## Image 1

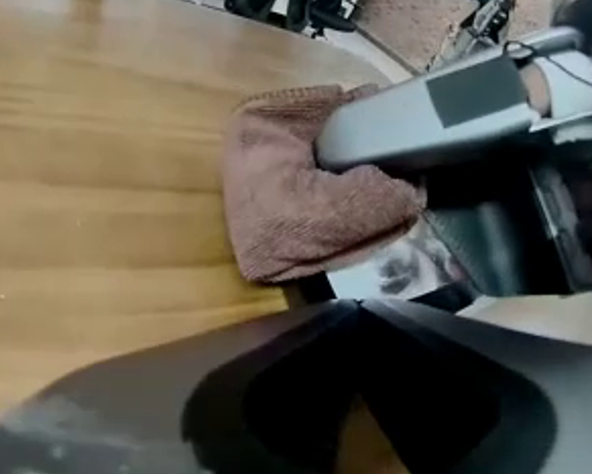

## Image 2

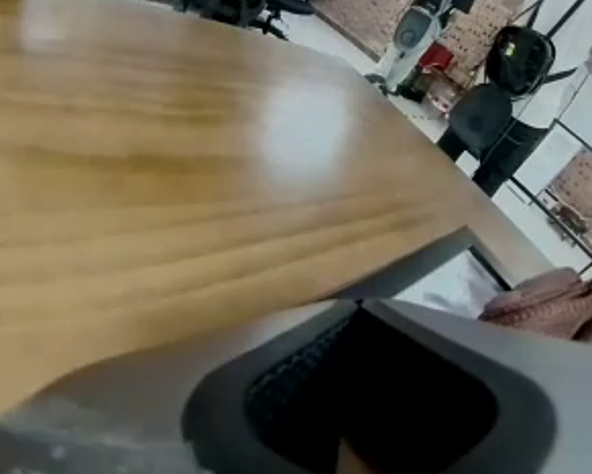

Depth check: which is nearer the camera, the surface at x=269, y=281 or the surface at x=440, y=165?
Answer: the surface at x=269, y=281
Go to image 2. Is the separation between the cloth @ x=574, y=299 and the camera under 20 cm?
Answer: yes
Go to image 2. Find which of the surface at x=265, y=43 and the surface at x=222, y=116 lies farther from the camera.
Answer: the surface at x=265, y=43
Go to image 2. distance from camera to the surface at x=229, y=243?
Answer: 14.5 cm
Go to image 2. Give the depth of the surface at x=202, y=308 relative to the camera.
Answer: 12.3 cm
